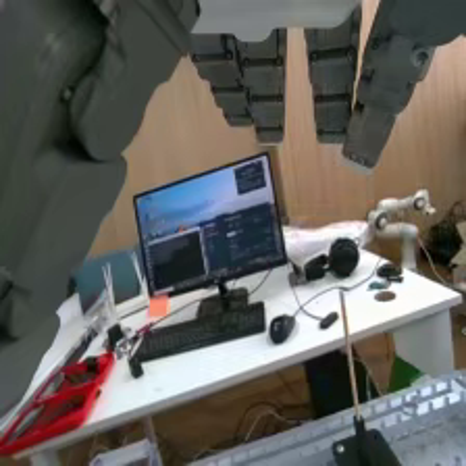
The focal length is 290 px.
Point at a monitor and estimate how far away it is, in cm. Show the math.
Pixel: (213, 223)
Edges: (140, 245), (277, 208)
Apparent span = sqrt((277 - 140)**2 + (245 - 208)**2) = 142 px
Actual span ~ 53.4 cm
Depth = focal length * actual span / apparent span = 290 * 53.4 / 142 = 109.1 cm
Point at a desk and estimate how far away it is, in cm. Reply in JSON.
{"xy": [229, 358], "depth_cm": 78.6}
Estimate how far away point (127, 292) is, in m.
2.419
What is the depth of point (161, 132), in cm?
270.5
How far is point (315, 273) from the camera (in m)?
1.056
